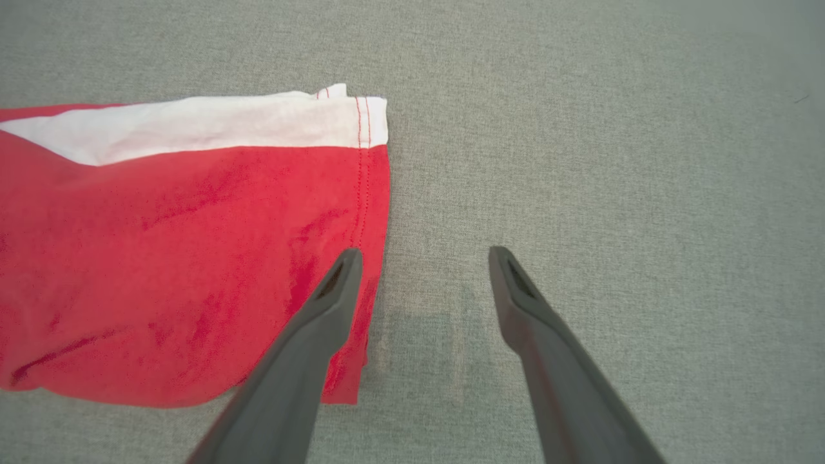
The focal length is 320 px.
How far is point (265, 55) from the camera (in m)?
0.209
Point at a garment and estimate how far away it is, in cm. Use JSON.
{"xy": [187, 205], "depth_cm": 16.6}
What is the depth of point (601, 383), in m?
0.062
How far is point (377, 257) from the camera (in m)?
0.169
